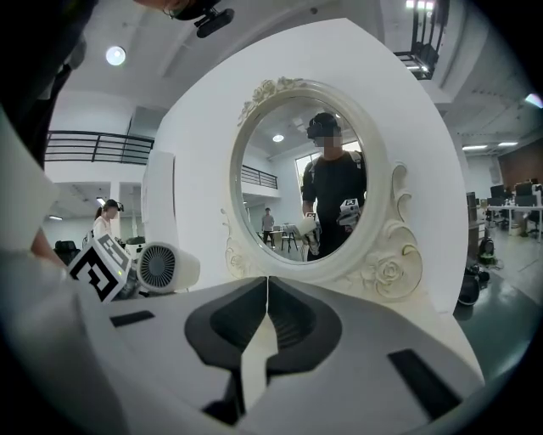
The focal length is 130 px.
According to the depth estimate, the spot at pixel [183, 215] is 0.87 m from the camera.
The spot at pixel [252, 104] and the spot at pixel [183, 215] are 0.87 m apart.
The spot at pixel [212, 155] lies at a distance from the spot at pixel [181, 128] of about 0.93 m.
